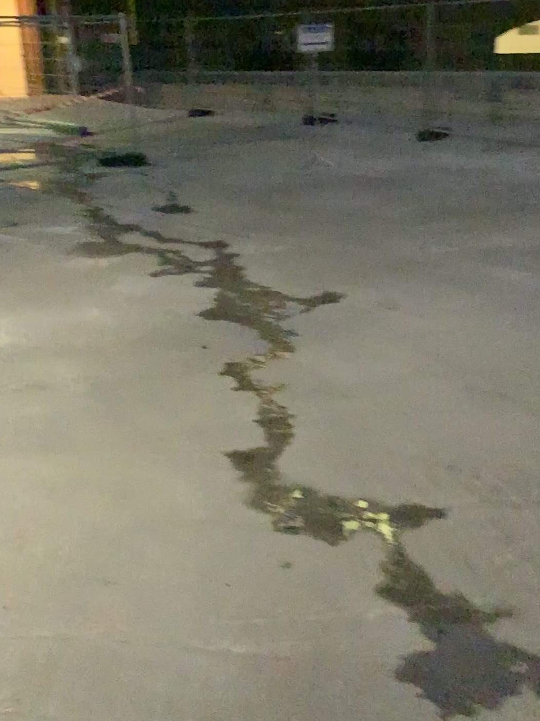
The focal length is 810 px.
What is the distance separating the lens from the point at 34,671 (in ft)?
6.73

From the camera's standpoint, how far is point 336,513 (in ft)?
8.99

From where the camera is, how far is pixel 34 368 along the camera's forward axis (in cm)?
410

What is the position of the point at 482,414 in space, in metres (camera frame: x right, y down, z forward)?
(0.91, 0.23, 3.46)

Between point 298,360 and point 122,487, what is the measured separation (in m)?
1.43

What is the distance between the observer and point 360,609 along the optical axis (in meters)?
2.25

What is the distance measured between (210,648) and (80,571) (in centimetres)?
55

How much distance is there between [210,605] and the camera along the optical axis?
90.1 inches

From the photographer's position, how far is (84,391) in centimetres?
381

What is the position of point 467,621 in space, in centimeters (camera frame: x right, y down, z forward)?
(53, 71, 219)

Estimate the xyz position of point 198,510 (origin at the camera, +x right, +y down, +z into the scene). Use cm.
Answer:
(-24, 51, 279)

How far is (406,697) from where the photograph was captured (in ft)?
6.36

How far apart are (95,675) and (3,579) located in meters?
0.55

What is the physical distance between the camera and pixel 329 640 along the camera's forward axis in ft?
7.01

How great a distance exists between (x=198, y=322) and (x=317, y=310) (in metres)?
0.74

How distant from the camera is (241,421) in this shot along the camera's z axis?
3450 millimetres
